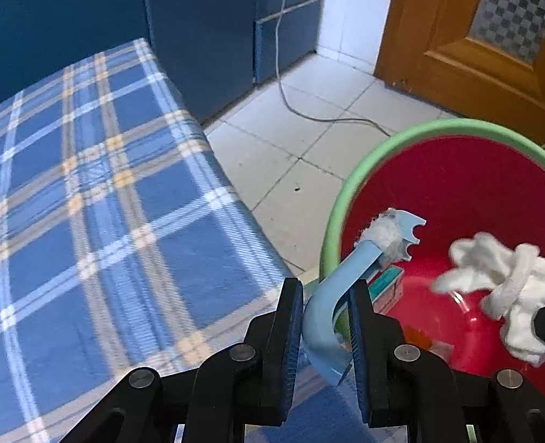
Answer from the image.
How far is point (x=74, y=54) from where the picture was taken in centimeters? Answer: 52 centimeters
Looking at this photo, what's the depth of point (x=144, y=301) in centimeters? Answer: 15 centimeters
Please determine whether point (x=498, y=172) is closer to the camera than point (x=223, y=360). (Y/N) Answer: N
